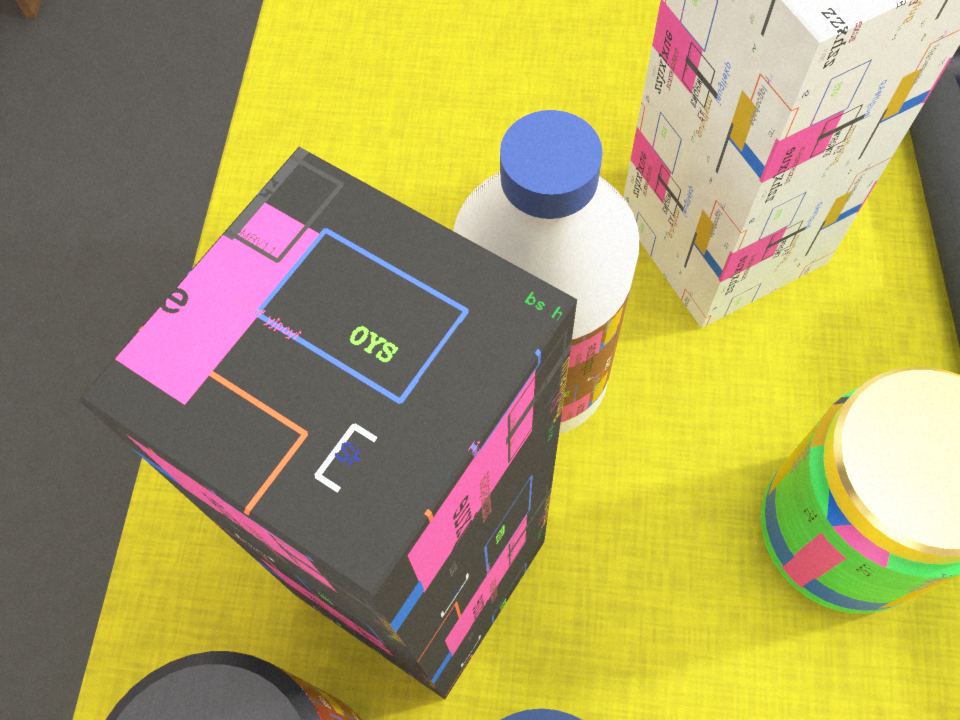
For my depth test, please say which of the jar at pixel (872, 495) and the box at pixel (358, 410) is the farther object. Reply in plain English. Looking at the jar at pixel (872, 495) and the box at pixel (358, 410), the one further back is the jar.
What is the direct line distance between the box at pixel (358, 410) and point (290, 57), in inches? Reply in plain English. The actual distance between the box at pixel (358, 410) and point (290, 57) is close to 14.4 in.
Say whether point (615, 281) sits closer to the lens than point (138, 185) does. Yep
